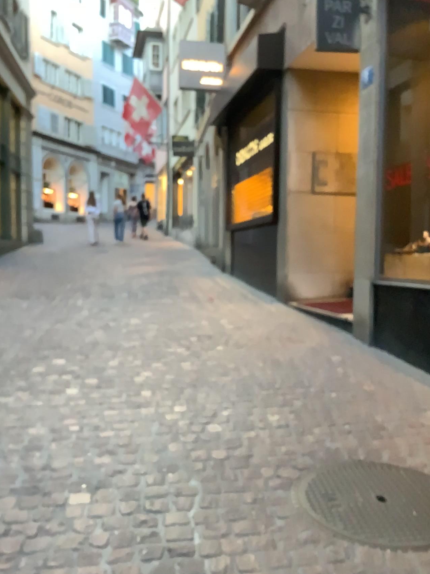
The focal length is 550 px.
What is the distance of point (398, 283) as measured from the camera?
14.0 feet

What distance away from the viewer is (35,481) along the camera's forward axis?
2.41m

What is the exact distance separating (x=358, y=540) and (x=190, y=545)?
61cm

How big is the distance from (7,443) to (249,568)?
151 centimetres

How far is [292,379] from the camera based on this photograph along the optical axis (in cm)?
385

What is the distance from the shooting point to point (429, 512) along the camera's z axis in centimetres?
221

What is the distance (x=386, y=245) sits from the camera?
4.80m

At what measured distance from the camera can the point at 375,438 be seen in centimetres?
291

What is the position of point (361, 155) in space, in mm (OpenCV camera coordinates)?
(1291, -1158, 4876)

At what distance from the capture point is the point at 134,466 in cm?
257

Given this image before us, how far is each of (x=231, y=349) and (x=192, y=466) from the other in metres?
2.09

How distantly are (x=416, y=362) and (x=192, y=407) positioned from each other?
182 centimetres

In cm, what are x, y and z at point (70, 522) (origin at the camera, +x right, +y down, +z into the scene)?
(-55, 90, 211)

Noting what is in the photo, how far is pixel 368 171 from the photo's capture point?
4783mm

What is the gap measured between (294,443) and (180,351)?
1867 mm

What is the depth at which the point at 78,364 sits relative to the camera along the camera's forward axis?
4.17 meters

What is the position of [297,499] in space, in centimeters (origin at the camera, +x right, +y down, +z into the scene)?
(34, 88, 230)

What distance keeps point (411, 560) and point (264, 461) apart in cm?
86

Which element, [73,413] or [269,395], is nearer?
[73,413]
